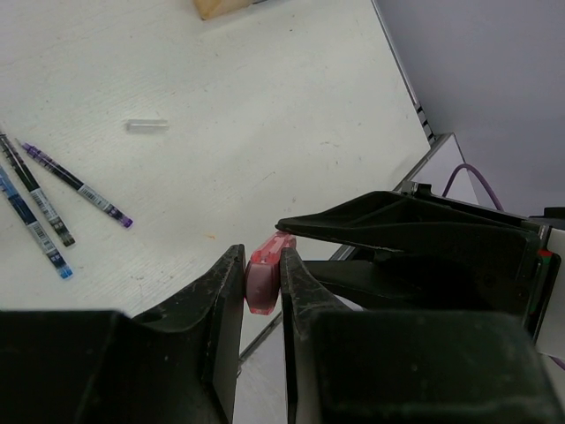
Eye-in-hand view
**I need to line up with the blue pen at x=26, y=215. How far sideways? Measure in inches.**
8.5 in to the left

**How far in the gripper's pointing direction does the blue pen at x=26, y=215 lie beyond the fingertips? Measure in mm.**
108 mm

